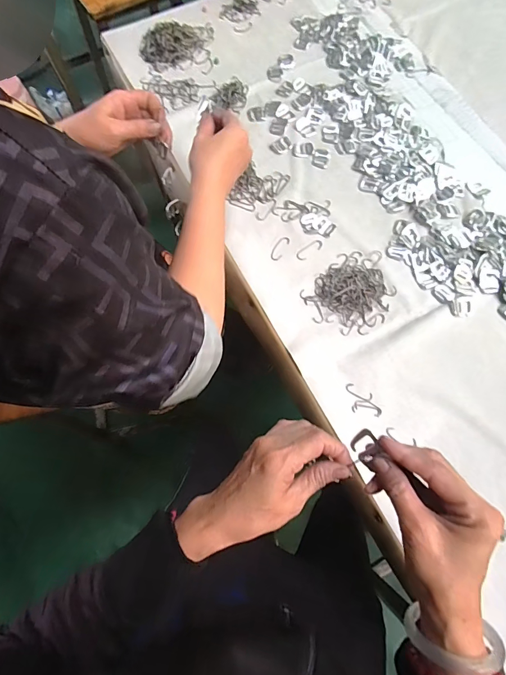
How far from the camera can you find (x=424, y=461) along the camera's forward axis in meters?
0.26

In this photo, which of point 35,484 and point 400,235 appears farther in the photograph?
point 35,484

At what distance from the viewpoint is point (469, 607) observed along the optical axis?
0.25 meters

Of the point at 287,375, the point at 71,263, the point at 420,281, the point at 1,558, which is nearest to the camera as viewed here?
the point at 71,263

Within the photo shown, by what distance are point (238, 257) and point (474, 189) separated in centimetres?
38.4

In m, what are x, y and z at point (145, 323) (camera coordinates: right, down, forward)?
(-0.075, -0.010, 0.258)

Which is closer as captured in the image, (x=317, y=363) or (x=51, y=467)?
(x=317, y=363)

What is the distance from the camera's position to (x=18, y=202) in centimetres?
18.0

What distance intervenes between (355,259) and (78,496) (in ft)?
4.30

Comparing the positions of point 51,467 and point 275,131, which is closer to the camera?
point 275,131

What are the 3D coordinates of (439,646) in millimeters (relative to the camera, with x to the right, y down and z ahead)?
(128, 213, 254)

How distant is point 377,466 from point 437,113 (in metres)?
0.63

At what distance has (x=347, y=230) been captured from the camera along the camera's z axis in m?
0.55

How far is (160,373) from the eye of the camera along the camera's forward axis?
0.29 meters

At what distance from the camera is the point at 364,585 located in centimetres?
49.7

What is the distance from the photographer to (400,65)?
26.21 inches

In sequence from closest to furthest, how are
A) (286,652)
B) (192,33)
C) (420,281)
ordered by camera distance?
(286,652), (420,281), (192,33)

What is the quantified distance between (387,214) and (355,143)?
5.73 inches

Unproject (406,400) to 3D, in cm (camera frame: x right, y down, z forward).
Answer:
(19.3, 7.9, 46.5)

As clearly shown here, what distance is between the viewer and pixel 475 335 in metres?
0.49

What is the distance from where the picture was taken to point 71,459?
52.64 inches

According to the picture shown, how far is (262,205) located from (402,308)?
25.9 centimetres

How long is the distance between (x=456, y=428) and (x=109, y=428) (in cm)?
96.2
